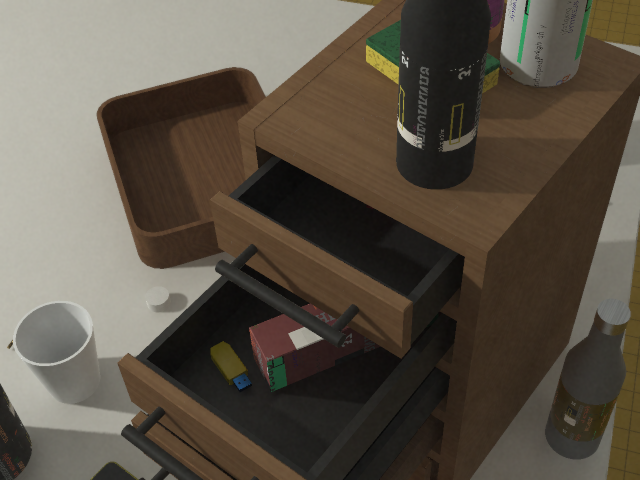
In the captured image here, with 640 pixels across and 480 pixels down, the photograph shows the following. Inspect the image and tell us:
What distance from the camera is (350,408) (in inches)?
30.55

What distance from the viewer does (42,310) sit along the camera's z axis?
106.6cm

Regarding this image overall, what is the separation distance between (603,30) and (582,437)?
2.021 m

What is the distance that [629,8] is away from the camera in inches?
110.81

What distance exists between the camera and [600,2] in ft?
9.315

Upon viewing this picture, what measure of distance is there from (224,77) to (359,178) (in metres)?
0.707

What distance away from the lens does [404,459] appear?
86.9 centimetres

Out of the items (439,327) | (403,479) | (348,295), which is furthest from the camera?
(403,479)

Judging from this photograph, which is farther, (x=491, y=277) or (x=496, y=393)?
(x=496, y=393)

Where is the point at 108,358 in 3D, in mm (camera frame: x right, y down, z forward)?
(-255, 143, 1134)

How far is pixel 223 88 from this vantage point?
4.590ft

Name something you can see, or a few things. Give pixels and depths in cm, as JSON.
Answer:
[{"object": "plug", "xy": [230, 366], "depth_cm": 79.5}, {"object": "bin", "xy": [178, 159], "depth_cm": 134.8}]

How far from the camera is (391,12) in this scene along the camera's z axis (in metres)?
0.862

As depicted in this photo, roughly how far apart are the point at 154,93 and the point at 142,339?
1.298ft

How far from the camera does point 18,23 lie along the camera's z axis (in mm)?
1580

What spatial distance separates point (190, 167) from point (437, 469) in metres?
0.576

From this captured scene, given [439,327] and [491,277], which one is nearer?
[491,277]

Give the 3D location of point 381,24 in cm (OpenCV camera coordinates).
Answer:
(5.6, -19.5, 85.1)
